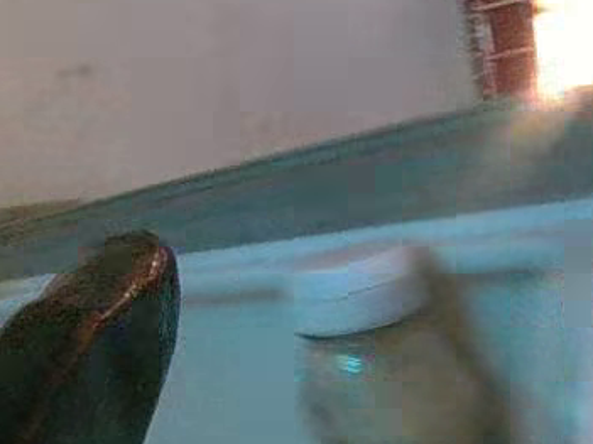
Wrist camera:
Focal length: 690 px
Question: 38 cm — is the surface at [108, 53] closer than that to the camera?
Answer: no

